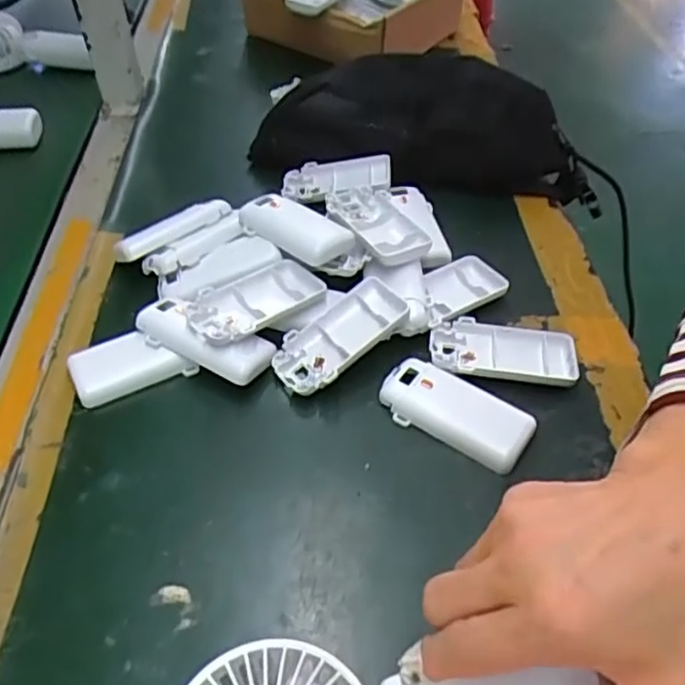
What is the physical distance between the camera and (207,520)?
0.367 m

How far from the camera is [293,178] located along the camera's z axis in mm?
599

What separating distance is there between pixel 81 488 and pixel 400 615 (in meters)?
0.194

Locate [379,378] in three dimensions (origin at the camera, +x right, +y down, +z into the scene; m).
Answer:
(0.025, 0.024, 0.434)

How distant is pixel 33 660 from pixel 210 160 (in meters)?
0.475

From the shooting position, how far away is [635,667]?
216 mm

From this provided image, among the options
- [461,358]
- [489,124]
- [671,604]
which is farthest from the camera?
[489,124]

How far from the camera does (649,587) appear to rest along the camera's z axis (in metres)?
0.217

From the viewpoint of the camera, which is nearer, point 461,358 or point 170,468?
point 170,468

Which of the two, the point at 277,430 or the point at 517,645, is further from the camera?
the point at 277,430

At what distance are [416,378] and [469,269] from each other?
122mm

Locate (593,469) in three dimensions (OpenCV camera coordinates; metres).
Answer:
(0.150, 0.076, 0.393)

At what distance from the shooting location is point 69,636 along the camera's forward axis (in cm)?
32.3

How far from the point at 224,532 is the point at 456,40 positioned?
2.528ft

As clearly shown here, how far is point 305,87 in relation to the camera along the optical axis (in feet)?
2.023

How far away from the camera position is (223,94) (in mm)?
753

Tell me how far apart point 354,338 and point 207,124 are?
1.164ft

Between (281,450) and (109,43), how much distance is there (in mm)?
493

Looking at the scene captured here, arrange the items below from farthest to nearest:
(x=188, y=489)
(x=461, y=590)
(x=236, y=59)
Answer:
(x=236, y=59)
(x=188, y=489)
(x=461, y=590)

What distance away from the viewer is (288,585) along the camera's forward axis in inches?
13.43

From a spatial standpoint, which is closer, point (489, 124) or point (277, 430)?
point (277, 430)

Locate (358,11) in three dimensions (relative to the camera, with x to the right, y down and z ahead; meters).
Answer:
(0.019, -0.390, 0.765)

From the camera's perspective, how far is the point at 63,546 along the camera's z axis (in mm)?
355
